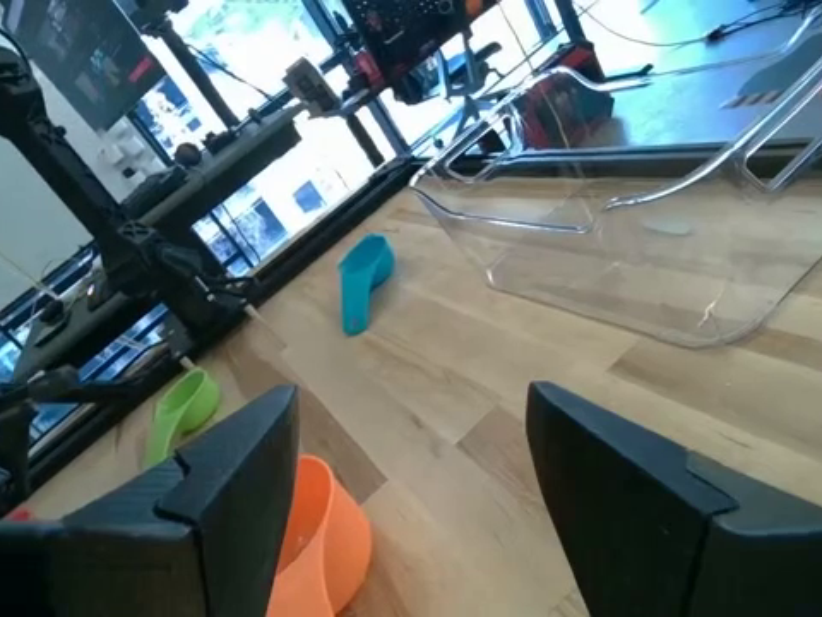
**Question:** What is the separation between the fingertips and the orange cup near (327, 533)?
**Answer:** about 7.6 inches

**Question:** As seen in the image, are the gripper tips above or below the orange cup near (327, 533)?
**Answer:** above

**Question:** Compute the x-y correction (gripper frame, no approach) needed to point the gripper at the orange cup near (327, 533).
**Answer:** left 1.2 inches, down 5.7 inches

